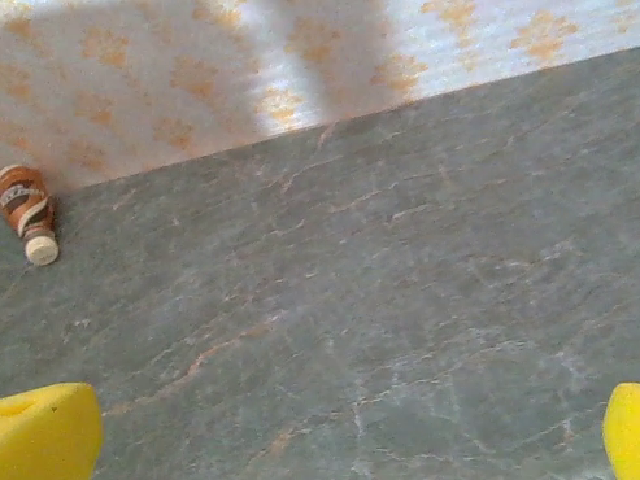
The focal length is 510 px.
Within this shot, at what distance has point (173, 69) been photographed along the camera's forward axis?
549mm

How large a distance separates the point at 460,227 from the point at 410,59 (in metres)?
0.193

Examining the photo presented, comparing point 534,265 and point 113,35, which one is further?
point 113,35

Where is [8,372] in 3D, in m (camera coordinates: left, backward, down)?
(0.320, -0.545, 0.136)

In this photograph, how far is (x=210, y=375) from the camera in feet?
1.434

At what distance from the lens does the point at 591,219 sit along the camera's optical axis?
0.374 meters

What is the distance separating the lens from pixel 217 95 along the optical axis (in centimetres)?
56.9

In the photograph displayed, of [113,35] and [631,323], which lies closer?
[631,323]

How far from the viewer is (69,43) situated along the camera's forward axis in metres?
0.539

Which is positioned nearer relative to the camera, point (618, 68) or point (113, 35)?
point (618, 68)

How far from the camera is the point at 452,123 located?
0.493 m

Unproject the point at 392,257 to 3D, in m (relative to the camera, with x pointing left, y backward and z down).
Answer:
(-0.062, -0.430, 0.015)

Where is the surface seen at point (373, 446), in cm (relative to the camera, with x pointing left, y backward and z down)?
(-3.6, -34.7, 14.0)

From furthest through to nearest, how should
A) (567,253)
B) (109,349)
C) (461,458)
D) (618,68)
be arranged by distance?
(109,349) → (618,68) → (567,253) → (461,458)

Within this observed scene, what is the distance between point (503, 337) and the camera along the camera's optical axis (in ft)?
1.154

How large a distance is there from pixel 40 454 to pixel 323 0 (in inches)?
18.23

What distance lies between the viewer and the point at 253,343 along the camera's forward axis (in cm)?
43.8

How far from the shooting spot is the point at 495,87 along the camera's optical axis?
1.638ft

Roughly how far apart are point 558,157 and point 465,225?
10.0 centimetres

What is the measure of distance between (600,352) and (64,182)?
0.685 metres

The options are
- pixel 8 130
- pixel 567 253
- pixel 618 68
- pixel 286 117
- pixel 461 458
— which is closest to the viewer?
pixel 461 458

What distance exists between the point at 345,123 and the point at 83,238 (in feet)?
1.146

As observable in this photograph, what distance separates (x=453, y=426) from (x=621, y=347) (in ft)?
0.392
